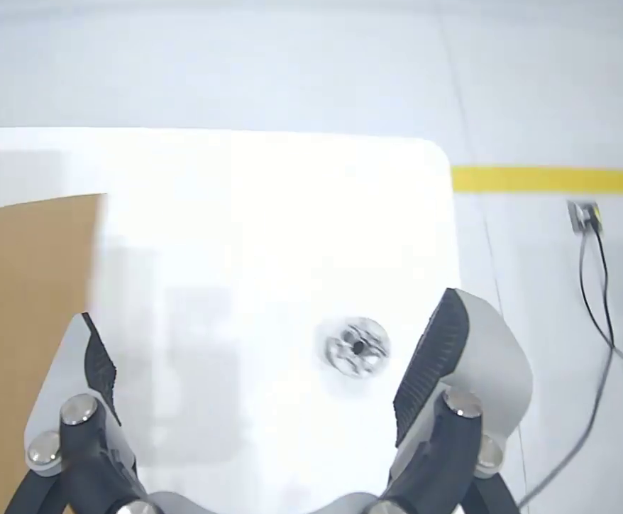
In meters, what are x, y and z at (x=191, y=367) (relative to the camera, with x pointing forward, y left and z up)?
(0.343, 0.127, -0.118)

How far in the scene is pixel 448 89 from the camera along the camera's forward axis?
1277mm

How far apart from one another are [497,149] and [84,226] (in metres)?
1.355

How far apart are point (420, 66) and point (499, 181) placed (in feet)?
1.633

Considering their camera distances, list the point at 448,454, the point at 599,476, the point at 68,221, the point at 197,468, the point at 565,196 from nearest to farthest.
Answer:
the point at 448,454, the point at 68,221, the point at 197,468, the point at 599,476, the point at 565,196

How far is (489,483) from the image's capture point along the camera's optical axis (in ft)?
0.255

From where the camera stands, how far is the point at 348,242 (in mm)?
407

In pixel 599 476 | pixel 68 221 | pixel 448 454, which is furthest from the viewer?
pixel 599 476

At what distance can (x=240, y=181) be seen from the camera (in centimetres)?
40.2

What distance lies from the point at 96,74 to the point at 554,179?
160.2 centimetres

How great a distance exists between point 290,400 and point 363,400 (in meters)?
0.079

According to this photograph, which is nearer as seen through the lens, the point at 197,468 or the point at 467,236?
the point at 197,468

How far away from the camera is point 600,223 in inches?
48.91

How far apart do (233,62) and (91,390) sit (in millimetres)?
1294

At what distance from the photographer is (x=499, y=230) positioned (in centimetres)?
116.0

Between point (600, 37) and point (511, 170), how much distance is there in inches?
34.49

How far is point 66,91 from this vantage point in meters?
1.024

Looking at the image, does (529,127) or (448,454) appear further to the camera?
(529,127)

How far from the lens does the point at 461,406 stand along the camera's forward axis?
7.3 centimetres

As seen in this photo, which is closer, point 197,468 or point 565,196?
point 197,468

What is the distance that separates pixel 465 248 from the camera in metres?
1.116

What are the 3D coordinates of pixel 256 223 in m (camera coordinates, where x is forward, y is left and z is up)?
(0.393, 0.066, 0.035)

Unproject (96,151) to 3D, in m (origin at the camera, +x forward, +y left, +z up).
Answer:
(0.380, 0.252, 0.121)
